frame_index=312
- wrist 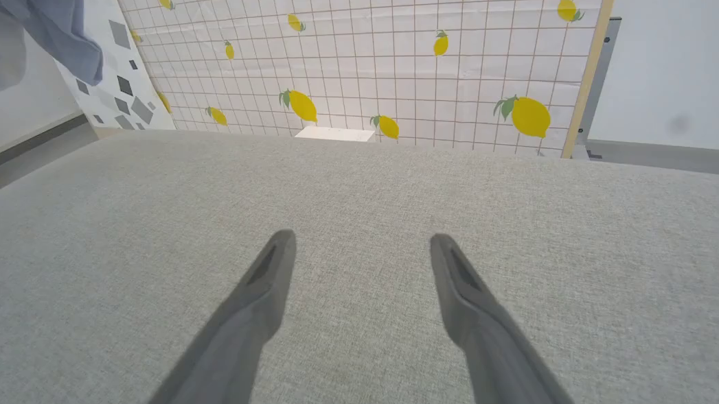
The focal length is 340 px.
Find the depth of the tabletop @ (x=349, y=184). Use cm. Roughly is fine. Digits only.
31
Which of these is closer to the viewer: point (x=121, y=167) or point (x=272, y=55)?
point (x=121, y=167)
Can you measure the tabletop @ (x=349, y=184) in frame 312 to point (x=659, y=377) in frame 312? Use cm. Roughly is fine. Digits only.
23
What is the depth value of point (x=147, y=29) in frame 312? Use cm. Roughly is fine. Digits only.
103
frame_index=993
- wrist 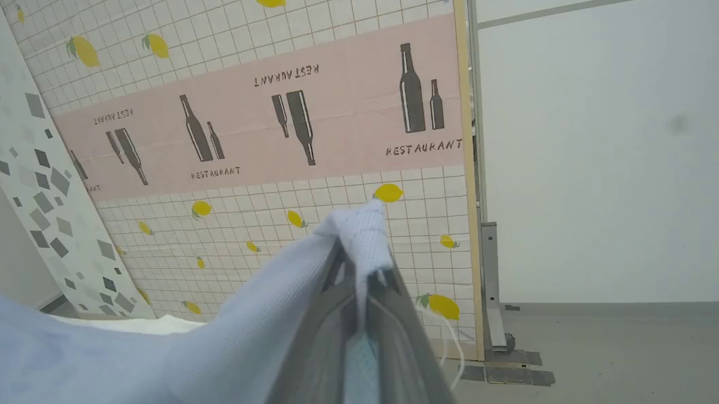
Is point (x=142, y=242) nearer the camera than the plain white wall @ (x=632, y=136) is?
No.
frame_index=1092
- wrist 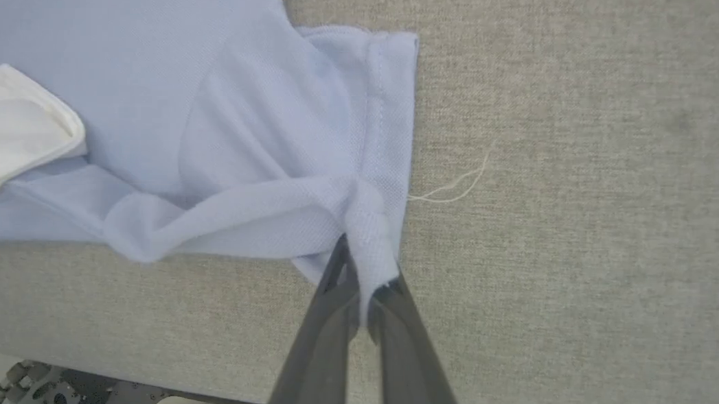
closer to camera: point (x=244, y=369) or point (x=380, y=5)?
point (x=380, y=5)
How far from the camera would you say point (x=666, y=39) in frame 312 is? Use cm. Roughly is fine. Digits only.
74
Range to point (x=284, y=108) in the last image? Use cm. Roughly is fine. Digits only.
13
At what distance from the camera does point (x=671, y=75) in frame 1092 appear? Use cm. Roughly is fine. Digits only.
12
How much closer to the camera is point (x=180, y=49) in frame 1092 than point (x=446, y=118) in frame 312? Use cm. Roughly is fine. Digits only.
70
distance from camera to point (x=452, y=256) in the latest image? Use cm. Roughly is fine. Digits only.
14
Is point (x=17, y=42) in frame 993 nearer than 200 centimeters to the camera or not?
Yes.
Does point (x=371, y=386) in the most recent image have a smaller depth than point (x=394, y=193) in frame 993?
Yes.
